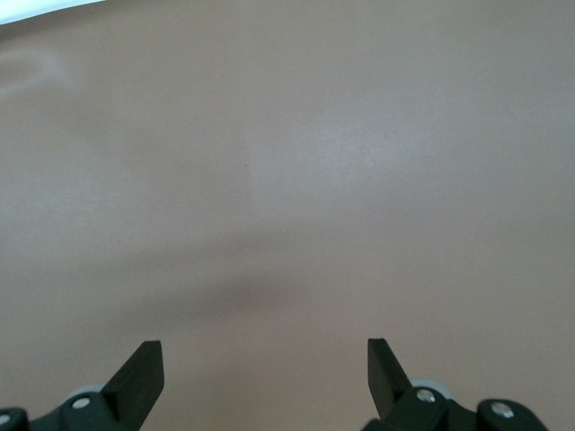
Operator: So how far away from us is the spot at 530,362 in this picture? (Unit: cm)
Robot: 60.7 cm
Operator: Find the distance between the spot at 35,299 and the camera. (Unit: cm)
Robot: 61.3 cm
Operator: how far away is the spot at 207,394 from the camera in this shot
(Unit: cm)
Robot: 62.2 cm
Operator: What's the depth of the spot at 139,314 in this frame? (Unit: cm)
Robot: 61.3 cm
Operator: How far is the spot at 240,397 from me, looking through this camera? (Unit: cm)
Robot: 62.0 cm
